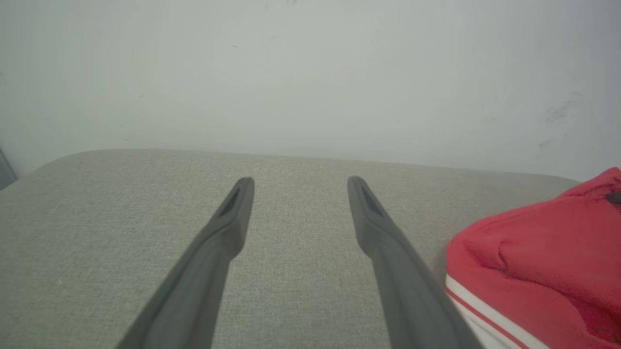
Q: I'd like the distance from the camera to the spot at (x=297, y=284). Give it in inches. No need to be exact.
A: 8 inches
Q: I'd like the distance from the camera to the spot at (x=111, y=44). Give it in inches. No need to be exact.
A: 18 inches
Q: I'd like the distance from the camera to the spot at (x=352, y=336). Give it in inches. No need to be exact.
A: 7 inches
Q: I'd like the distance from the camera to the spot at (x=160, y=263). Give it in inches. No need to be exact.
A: 8 inches
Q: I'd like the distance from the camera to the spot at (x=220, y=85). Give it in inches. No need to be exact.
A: 20 inches
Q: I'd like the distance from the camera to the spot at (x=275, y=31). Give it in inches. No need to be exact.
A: 18 inches
